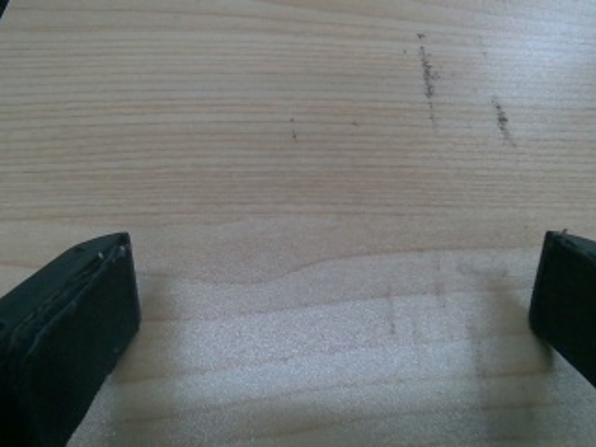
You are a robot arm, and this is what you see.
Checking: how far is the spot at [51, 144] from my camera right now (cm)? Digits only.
11.9
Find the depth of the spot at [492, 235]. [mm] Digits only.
106
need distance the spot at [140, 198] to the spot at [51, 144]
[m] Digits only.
0.036
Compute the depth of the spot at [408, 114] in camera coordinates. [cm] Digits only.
12.4
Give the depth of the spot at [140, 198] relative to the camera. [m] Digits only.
0.111
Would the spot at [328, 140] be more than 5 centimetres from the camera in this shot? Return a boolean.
true
